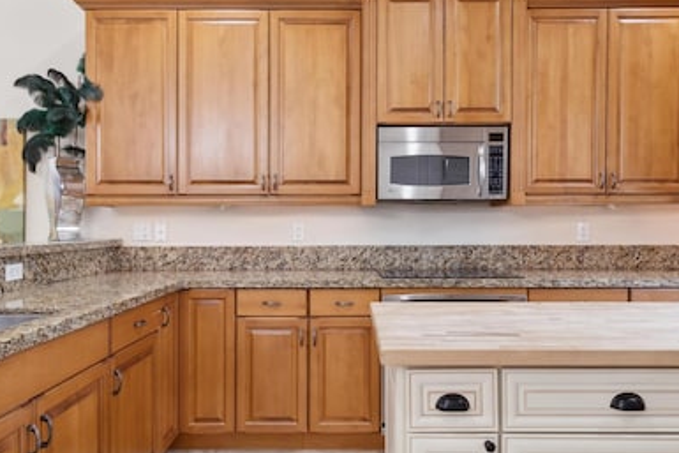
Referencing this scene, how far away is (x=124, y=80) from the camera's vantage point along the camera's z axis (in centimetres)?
311

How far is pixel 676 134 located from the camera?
3.17 meters

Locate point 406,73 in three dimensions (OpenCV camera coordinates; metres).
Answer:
(0.37, -0.86, 3.08)

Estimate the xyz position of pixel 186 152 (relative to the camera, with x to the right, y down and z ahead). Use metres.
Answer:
(-0.89, -0.42, 3.13)

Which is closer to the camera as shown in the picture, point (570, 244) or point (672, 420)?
point (672, 420)

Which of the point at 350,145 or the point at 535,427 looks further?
the point at 350,145

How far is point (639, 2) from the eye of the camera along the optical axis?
3173 mm

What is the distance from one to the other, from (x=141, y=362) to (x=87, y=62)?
1.83 meters

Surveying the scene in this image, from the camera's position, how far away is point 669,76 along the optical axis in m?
3.17

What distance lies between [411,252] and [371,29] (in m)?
1.35

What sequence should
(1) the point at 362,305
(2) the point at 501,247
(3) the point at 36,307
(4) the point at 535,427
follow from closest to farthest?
(4) the point at 535,427
(3) the point at 36,307
(1) the point at 362,305
(2) the point at 501,247

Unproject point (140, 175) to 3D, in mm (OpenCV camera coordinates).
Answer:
(-1161, -292, 3121)

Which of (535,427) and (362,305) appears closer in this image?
(535,427)

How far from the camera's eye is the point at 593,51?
318 cm

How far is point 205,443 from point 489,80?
2554 millimetres

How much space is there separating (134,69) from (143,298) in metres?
1.54

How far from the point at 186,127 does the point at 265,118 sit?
1.52 feet

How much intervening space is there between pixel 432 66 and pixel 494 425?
2.30 meters

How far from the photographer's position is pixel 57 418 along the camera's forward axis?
5.15ft

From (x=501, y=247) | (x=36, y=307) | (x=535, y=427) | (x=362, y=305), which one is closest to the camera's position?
(x=535, y=427)

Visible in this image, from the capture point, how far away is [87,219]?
3412mm

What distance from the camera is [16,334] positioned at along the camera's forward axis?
4.45ft

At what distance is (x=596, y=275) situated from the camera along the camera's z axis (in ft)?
9.95
